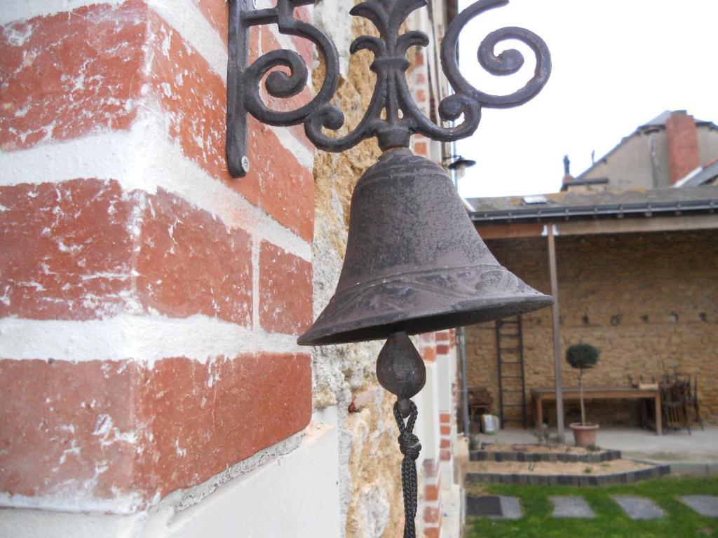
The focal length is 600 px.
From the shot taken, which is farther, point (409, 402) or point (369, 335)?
point (369, 335)

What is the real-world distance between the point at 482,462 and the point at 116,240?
8.26 m

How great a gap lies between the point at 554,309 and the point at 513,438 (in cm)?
227

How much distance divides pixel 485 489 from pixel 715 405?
256 inches

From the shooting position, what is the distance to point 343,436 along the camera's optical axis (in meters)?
1.31

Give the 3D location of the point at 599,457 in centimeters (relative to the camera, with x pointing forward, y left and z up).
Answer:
(804, -320, -250)

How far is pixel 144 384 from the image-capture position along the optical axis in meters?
0.50

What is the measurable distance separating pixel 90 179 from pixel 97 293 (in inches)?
4.0

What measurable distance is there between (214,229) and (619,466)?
27.2 feet

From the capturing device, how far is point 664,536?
212 inches

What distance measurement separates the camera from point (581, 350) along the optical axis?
9.62 m

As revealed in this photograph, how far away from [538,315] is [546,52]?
1138cm

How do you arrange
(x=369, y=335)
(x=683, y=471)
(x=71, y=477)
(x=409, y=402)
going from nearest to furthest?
1. (x=71, y=477)
2. (x=409, y=402)
3. (x=369, y=335)
4. (x=683, y=471)

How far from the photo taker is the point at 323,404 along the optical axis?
3.88 feet

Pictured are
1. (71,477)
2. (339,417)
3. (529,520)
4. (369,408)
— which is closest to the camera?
(71,477)

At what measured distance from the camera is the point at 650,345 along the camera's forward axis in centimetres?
1145

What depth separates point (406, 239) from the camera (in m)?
0.79

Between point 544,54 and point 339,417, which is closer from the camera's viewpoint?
point 544,54

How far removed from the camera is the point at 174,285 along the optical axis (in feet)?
1.85

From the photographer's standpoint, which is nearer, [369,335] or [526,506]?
[369,335]

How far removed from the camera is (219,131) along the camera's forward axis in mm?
693

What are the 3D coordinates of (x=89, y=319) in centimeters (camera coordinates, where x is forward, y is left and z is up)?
(51, 23, -4)

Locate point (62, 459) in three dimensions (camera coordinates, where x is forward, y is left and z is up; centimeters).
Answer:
(49, 24, -15)
